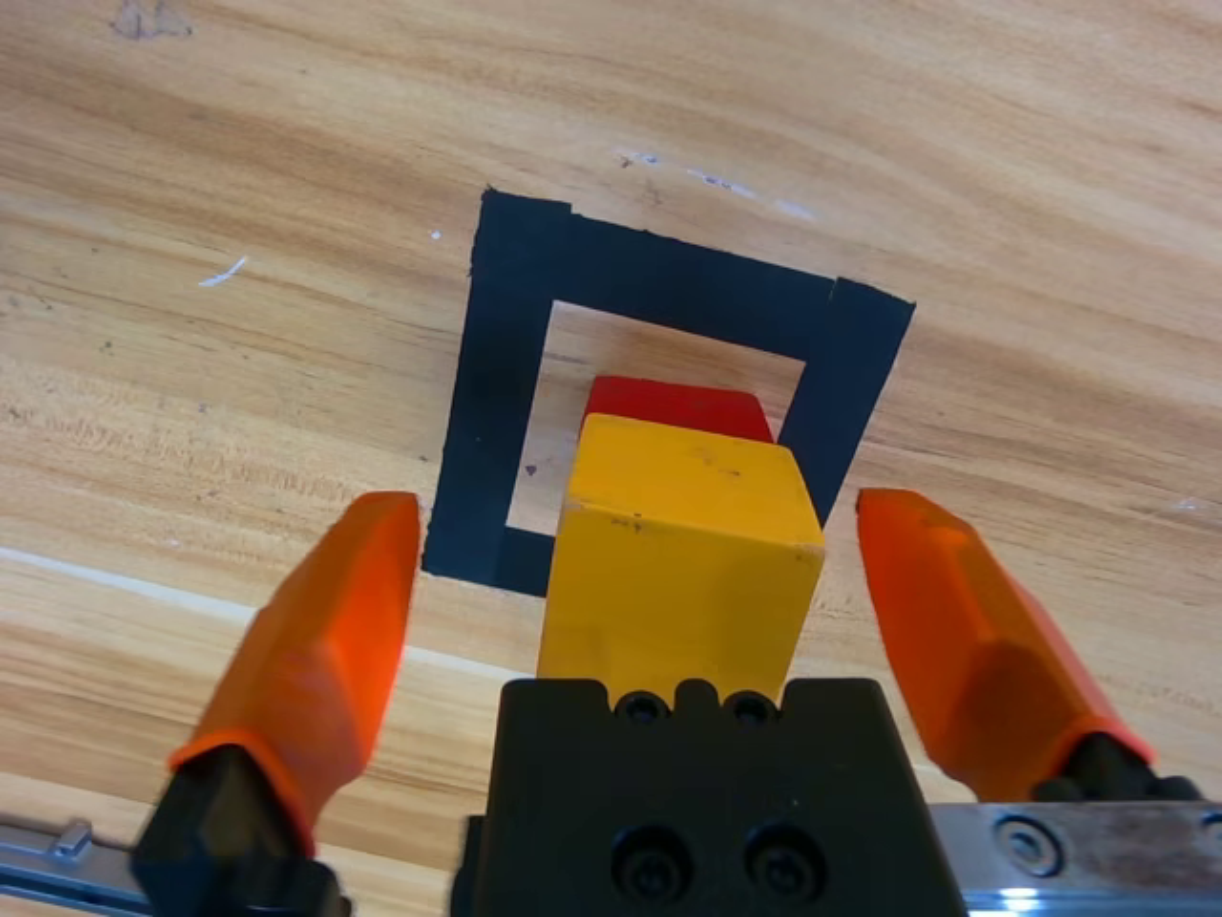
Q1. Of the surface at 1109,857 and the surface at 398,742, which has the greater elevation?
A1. The surface at 1109,857

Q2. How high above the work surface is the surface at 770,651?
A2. 8.1 cm

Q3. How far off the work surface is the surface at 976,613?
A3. 8.8 cm

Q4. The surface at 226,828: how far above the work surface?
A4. 12.5 cm

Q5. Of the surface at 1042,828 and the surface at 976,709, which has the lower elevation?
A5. The surface at 976,709

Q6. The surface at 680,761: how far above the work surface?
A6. 12.2 cm

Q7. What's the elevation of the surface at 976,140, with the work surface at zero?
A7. 0.0 cm

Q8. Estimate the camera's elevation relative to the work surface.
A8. 17.8 cm

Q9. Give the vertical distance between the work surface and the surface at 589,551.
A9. 8.0 cm

